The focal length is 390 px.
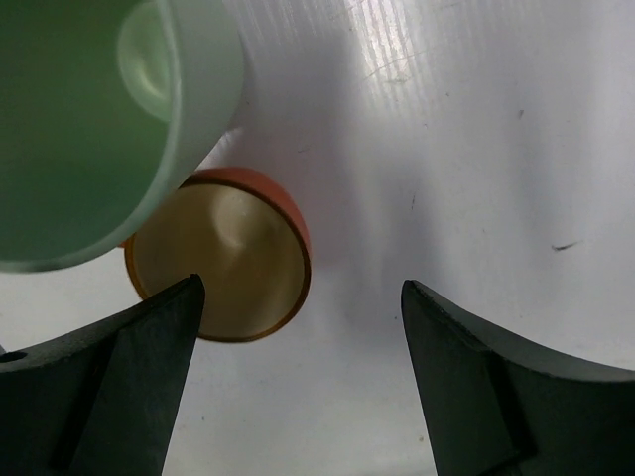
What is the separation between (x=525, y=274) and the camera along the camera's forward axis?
0.191m

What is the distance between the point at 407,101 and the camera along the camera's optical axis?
16.1 cm

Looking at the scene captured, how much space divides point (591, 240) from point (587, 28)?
93mm

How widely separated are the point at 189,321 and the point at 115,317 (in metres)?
0.034

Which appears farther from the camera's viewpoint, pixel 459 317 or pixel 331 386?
pixel 331 386

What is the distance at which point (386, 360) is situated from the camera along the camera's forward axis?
0.216 m

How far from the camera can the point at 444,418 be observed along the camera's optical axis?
0.099 m

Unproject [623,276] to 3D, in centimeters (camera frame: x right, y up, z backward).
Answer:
(15.2, -1.8, -19.0)

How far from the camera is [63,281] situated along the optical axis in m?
0.205

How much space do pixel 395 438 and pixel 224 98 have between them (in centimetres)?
22.4

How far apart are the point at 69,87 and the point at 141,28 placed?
41mm

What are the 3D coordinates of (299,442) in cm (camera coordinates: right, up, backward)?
(-1.1, -12.9, -24.6)

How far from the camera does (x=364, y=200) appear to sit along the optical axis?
17.9 cm

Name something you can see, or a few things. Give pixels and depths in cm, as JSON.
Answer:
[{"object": "orange cup", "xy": [223, 259], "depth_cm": 17.1}, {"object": "green cup", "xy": [89, 119], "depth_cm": 13.8}]

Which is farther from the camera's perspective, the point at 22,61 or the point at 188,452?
the point at 188,452

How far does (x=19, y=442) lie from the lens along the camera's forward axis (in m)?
0.061

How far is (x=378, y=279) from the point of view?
0.196 metres

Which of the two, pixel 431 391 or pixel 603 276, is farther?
pixel 603 276
